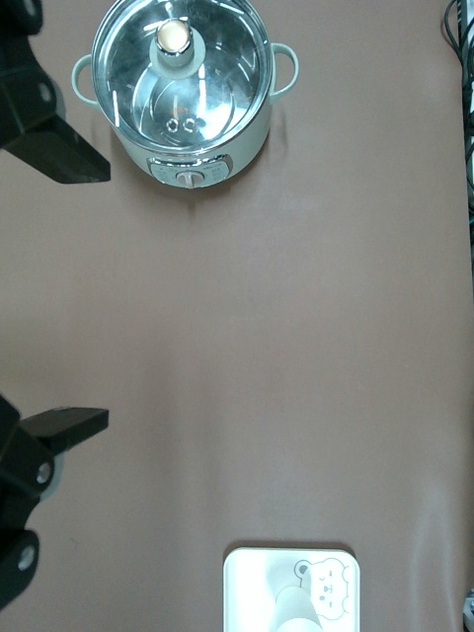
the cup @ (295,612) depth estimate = 56 centimeters
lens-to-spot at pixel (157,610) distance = 64 centimeters
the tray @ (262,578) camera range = 63 centimeters
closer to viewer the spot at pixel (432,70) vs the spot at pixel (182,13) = the spot at pixel (182,13)
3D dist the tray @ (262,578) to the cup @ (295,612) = 8 centimeters
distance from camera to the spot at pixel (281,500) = 63 centimeters
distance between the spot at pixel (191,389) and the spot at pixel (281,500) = 24 centimeters
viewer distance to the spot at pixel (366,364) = 63 centimeters
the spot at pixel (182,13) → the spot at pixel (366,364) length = 58 centimeters
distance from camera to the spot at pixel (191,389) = 64 centimeters
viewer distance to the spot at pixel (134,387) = 64 centimeters
